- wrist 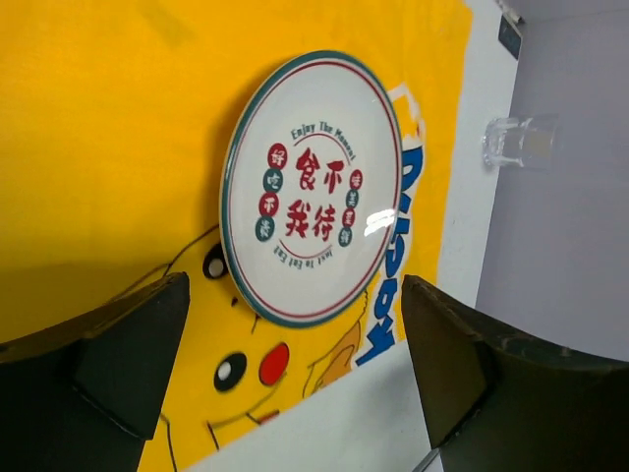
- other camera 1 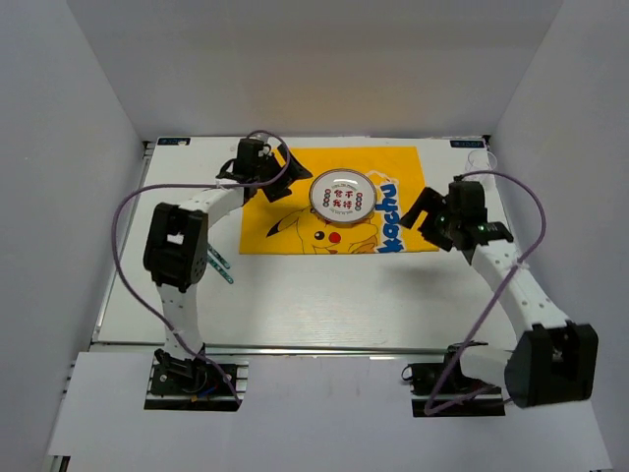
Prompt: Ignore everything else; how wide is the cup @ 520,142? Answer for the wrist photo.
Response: approximately 9.0 centimeters

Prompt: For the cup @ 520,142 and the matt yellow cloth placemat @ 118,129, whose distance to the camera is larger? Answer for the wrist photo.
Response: the cup

